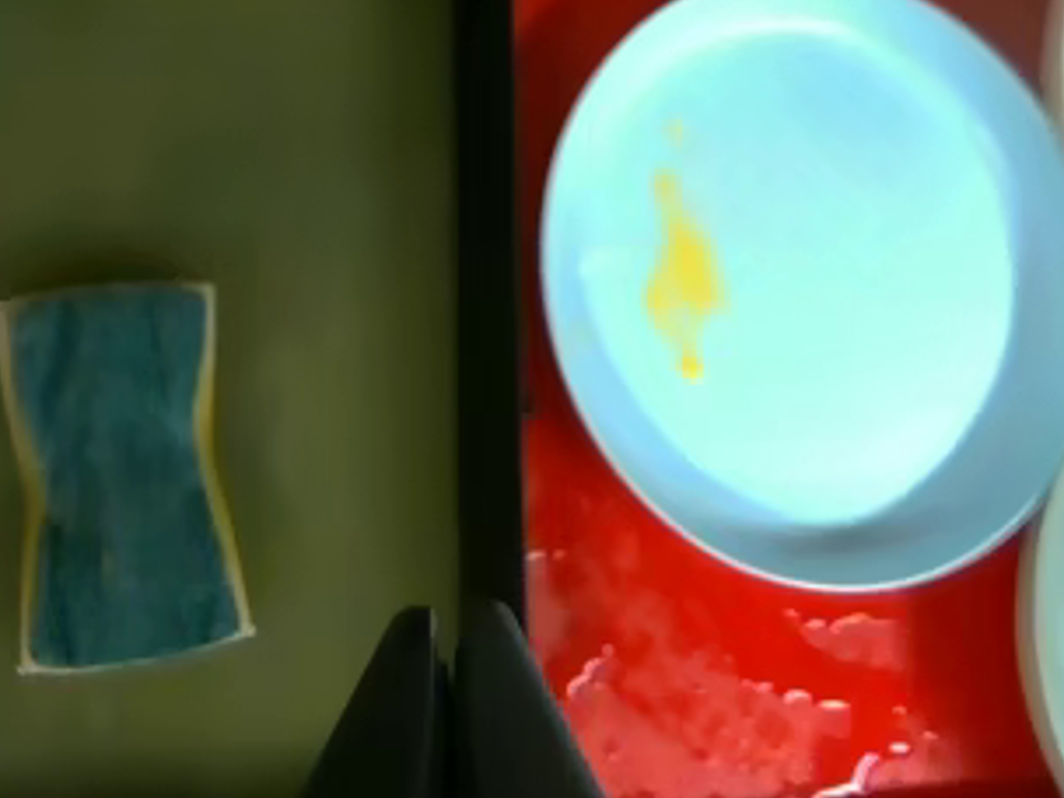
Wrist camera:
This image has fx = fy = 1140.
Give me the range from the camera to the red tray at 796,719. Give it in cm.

33.6 cm

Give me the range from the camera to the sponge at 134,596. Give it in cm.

27.0 cm

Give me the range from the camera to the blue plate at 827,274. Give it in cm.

35.9 cm

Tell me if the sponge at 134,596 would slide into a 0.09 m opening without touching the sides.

Yes

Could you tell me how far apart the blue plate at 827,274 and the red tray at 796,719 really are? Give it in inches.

5.3 in

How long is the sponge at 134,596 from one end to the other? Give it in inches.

3.5 in

